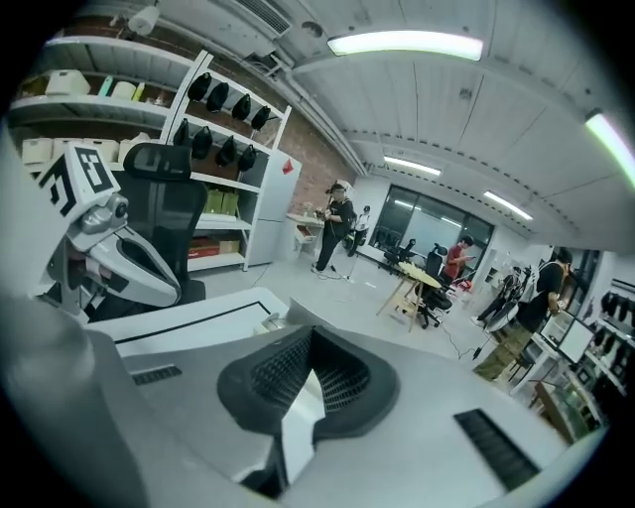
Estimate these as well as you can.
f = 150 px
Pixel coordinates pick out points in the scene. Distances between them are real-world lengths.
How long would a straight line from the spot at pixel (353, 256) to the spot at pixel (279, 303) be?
4.13 m.

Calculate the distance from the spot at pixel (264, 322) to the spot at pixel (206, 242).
1.73 m.

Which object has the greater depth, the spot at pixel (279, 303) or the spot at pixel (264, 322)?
The spot at pixel (279, 303).

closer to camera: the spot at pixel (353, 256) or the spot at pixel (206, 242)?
The spot at pixel (206, 242).

